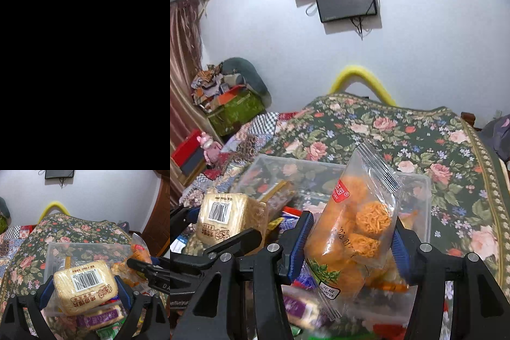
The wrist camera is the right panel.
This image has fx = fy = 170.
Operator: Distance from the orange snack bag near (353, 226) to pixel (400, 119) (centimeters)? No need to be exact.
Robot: Around 45 centimeters.
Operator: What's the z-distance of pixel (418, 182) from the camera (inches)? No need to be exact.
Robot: Around 7 inches.
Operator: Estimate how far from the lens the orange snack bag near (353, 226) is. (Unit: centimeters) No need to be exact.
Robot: Around 8 centimeters.
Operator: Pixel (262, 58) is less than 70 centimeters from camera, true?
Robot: No.
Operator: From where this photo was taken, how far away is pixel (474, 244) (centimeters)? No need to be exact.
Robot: Around 16 centimeters.
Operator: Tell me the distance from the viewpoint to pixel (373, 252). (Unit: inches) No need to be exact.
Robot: Around 3 inches.
